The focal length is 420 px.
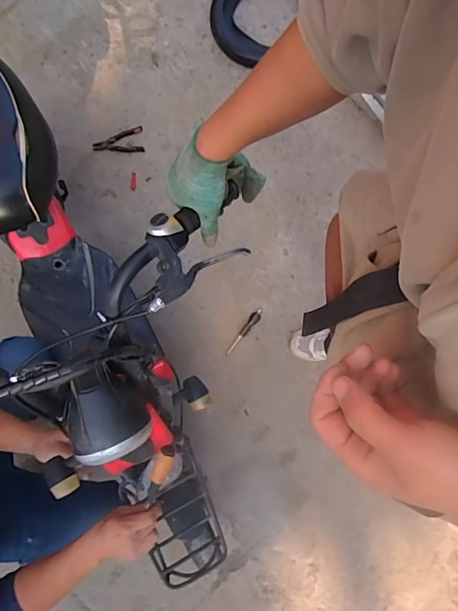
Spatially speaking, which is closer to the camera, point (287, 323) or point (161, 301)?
point (161, 301)

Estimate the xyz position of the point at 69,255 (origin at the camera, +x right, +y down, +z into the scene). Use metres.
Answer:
(-0.446, -0.141, 1.230)

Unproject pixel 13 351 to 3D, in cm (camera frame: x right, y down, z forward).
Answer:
(-50.4, 10.8, 104.0)

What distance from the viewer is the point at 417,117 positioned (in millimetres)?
265

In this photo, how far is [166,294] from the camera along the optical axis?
0.547m

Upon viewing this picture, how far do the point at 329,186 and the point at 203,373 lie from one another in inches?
31.34

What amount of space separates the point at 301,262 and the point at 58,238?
749 mm

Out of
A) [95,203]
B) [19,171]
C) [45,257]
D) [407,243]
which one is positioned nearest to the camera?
[407,243]

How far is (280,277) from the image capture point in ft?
4.754

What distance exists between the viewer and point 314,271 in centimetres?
141.1

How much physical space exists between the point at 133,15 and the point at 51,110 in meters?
0.521

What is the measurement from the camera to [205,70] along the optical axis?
1618mm

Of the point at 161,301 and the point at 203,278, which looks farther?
the point at 203,278

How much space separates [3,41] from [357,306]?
5.921ft

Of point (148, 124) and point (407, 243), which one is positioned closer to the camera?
point (407, 243)

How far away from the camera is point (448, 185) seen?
204mm

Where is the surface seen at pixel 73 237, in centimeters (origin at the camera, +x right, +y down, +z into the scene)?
(-43.8, -19.3, 123.6)

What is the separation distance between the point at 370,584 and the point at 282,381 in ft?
2.114

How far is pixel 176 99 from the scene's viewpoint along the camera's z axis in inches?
62.24

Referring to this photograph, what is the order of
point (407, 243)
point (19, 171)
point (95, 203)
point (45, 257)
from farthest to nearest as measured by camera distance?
point (95, 203) → point (45, 257) → point (19, 171) → point (407, 243)

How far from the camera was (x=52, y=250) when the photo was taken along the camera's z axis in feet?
3.972

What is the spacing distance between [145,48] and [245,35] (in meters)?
0.384

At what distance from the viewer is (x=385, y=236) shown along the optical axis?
1.289ft
